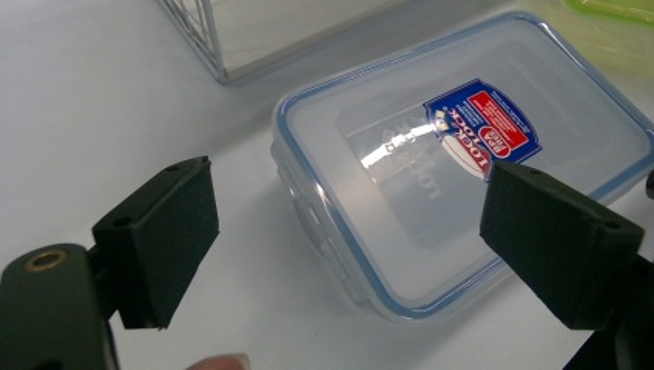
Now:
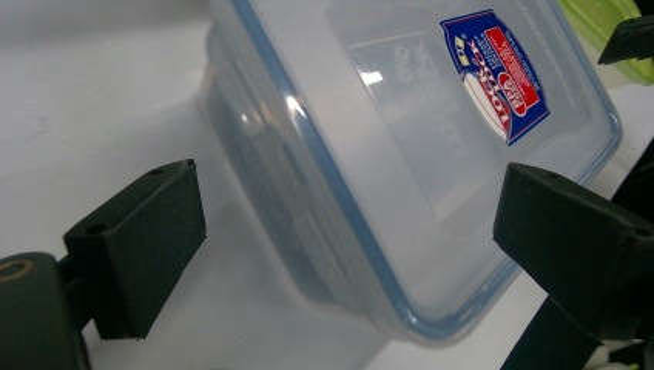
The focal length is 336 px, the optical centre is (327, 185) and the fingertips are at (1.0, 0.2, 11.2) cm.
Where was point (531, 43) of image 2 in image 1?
[525, 93]
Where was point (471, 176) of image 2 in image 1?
[446, 209]
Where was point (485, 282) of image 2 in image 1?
[462, 283]
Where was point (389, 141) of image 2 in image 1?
[378, 194]
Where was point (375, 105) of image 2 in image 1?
[367, 172]
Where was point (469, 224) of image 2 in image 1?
[444, 241]
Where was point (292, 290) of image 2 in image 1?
[348, 301]
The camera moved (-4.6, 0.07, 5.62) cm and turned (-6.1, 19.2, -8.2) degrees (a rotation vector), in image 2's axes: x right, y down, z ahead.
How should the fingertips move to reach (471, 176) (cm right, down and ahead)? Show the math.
In image 1: (446, 209)
Lens distortion: small
With the camera's turn undone = (446, 209) rotated by (6.1, -19.2, 8.2) degrees = (327, 181)
Disparity in x = 327 - 471 = -144 px
Pixels from centre = 327 - 327 = 0 px
Depth = (focal length * move right - pixels from centre * move ahead) / disparity = (336 * (-4.6) - 0 * 5.62) / (-144) = (-1545.6 - 0) / (-144) = -1545.6 / (-144) = 10.7 cm
Right of the camera = (x - centre x) * depth / focal length = (471 - 327) * 10.7 / 336 = 4.6 cm
Down from the camera = (y - centre y) * depth / focal length = (176 - 185) * 10.7 / 336 = -0.3 cm
Offset = (right, down, depth) - fingertips = (4.6, -0.3, 10.7) - (1.0, 0.2, 11.2) = (3.6, -0.5, -0.5) cm
Between the fingers? maybe
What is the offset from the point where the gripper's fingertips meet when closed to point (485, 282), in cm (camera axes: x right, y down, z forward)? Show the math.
In image 1: (462, 283)
Lens distortion: small
With the camera's turn undone = (462, 283) rotated by (6.1, -19.2, 8.2) degrees = (330, 249)
Disparity in x = 330 - 485 = -155 px
Pixels from centre = 330 - 327 = 3 px
Depth = (focal length * move right - pixels from centre * move ahead) / disparity = (336 * (-4.6) - 3 * 5.62) / (-155) = (-1545.6 - 16.86) / (-155) = -1562.46 / (-155) = 10.1 cm
Right of the camera = (x - centre x) * depth / focal length = (485 - 327) * 10.1 / 336 = 4.7 cm
Down from the camera = (y - centre y) * depth / focal length = (282 - 185) * 10.1 / 336 = 2.9 cm
Offset = (right, down, depth) - fingertips = (4.7, 2.9, 10.1) - (1.0, 0.2, 11.2) = (3.7, 2.7, -1.1) cm
Between the fingers? no
